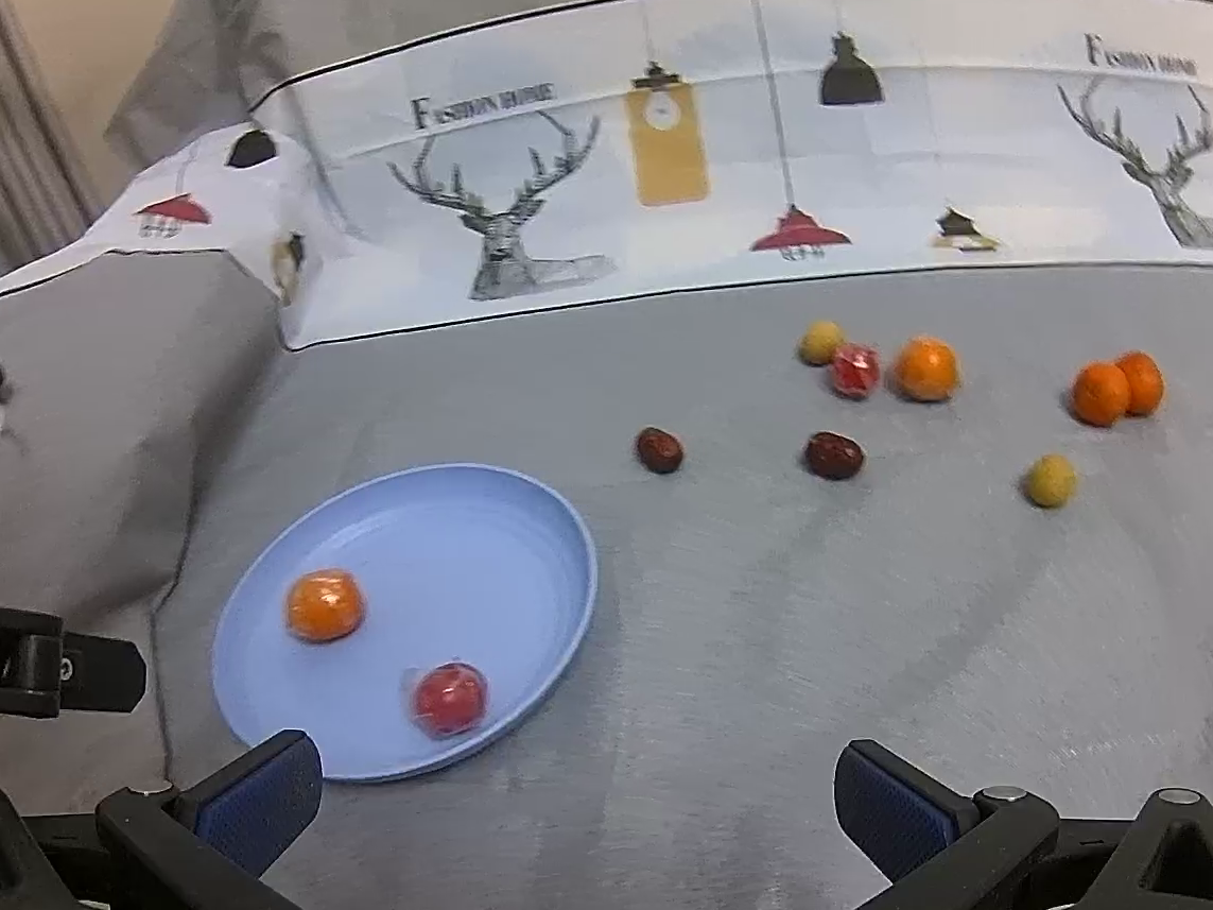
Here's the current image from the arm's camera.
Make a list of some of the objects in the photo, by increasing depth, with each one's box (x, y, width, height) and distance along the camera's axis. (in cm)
1. red wrapped candy: [411, 662, 77, 76], 32.7 cm
2. small yellow fruit: [1023, 453, 55, 56], 34.8 cm
3. orange tangerine: [1115, 351, 50, 66], 36.9 cm
4. orange tangerine: [1072, 361, 60, 66], 37.2 cm
5. orange tangerine: [287, 569, 78, 74], 37.7 cm
6. dark red date: [804, 431, 61, 50], 39.6 cm
7. blue plate: [212, 464, 385, 318], 40.1 cm
8. orange tangerine: [894, 336, 66, 66], 41.5 cm
9. dark red date: [635, 427, 50, 48], 43.2 cm
10. red wrapped candy: [830, 342, 50, 58], 43.5 cm
11. small yellow fruit: [798, 321, 48, 45], 46.6 cm

